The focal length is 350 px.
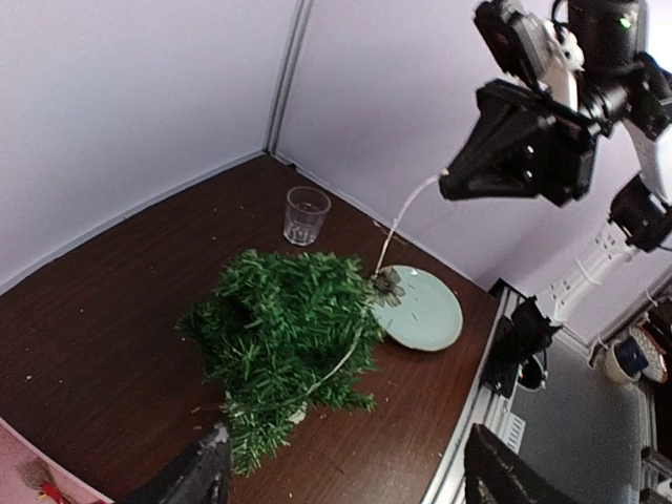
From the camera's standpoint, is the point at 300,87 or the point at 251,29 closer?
the point at 251,29

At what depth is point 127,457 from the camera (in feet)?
1.100

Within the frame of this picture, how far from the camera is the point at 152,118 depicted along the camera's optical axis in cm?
56.2

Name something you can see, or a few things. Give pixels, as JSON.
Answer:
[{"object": "thin wire", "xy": [395, 224]}]

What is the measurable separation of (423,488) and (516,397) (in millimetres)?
266

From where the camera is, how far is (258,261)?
0.846ft

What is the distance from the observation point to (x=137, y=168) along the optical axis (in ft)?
1.961

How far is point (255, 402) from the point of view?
0.258 metres

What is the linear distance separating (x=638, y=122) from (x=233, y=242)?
2.110 ft

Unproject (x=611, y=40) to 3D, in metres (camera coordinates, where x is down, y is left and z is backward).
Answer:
(-0.160, -0.192, -0.170)

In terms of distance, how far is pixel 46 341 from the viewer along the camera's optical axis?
1.269 feet

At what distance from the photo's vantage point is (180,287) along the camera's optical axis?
540mm

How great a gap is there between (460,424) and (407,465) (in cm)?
12.1

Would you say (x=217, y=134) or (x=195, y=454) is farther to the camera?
(x=217, y=134)

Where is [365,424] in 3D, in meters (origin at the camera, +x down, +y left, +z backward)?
(0.233, -0.029, -0.472)

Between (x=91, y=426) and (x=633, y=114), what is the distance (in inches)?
27.02

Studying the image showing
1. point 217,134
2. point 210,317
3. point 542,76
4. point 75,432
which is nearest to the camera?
point 542,76

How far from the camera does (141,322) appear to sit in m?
0.471
